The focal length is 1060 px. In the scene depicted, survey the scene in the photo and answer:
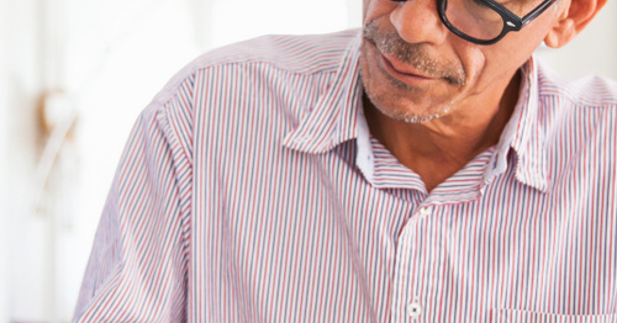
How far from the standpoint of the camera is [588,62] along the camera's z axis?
5754 millimetres

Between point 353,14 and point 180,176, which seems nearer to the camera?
point 180,176

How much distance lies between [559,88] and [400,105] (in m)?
0.22

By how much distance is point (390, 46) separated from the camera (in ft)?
3.43

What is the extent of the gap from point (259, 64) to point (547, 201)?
1.17 ft

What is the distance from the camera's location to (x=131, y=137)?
1.16 m

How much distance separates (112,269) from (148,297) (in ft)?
0.15

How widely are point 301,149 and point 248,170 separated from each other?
0.06 meters

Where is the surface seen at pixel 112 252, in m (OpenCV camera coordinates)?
(-0.20, 0.10, 1.11)

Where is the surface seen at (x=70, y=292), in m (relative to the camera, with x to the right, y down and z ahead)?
(-1.36, 0.75, 6.07)

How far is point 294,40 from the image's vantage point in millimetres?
1269

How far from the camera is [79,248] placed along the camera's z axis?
20.1 feet

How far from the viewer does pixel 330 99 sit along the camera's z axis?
1150mm

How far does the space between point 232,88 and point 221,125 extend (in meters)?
0.05

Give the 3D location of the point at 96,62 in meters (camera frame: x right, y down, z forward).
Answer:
(-1.23, -0.57, 6.20)

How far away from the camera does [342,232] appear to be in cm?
112

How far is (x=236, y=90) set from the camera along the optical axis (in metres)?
1.19

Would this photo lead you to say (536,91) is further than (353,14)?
No

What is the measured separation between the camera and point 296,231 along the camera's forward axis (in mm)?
1132

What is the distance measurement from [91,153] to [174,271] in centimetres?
510
